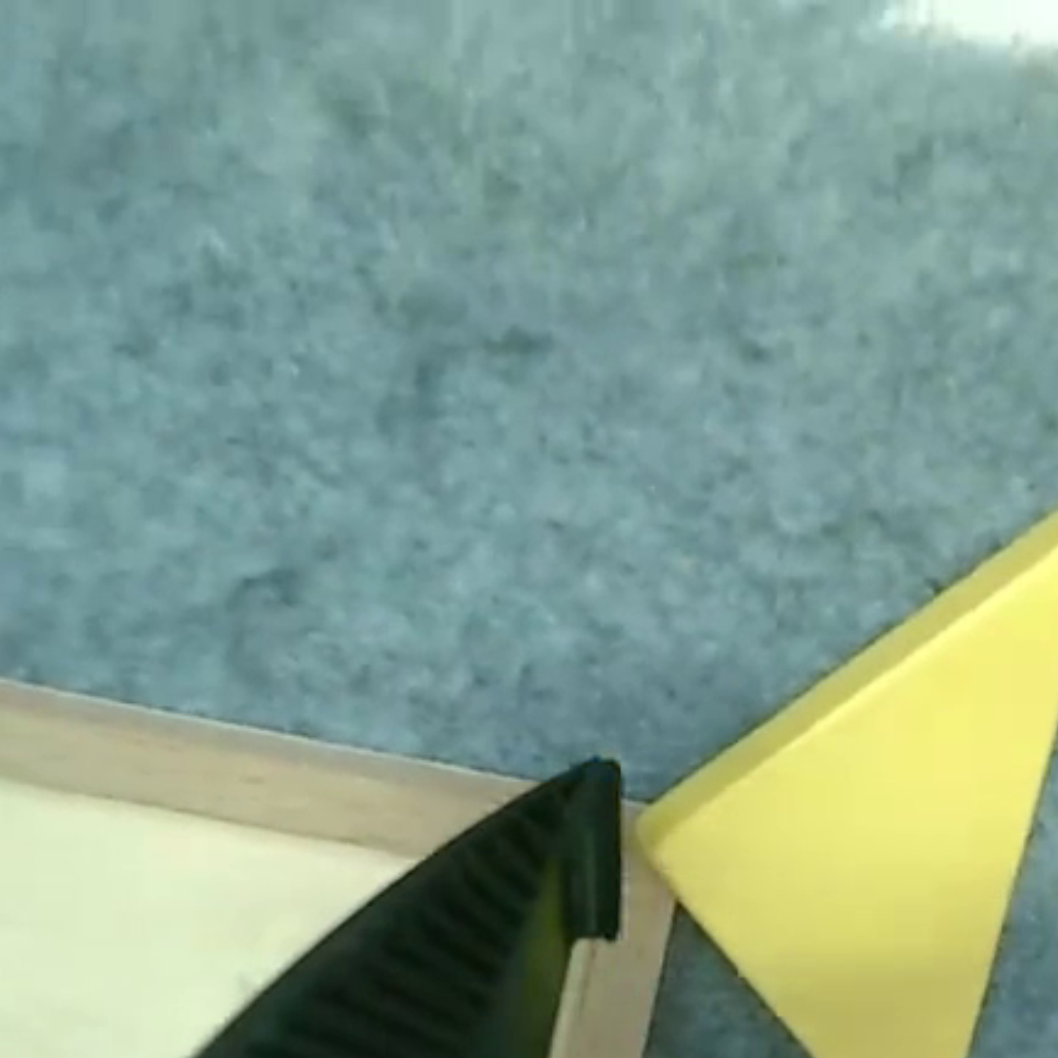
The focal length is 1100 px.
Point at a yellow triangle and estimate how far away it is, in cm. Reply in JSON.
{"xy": [846, 849], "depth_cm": 14.0}
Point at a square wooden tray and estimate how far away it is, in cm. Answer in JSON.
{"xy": [103, 873], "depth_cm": 15.2}
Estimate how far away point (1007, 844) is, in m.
0.141
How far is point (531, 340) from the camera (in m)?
0.134
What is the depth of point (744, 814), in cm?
13.9
